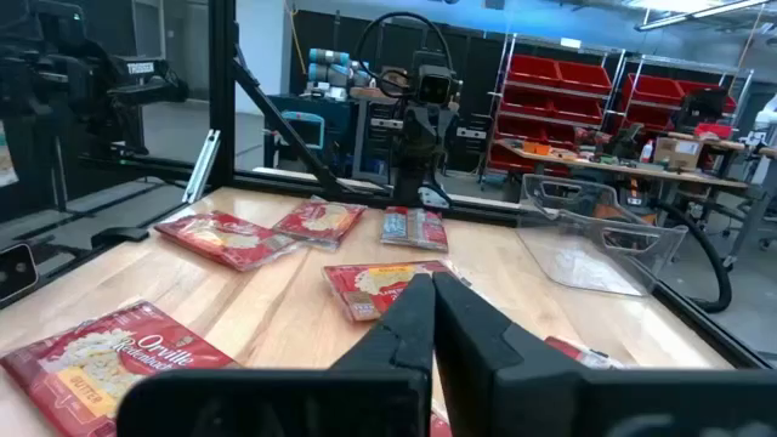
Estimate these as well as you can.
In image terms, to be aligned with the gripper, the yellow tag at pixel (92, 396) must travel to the right.
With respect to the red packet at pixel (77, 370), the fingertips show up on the right side of the frame.
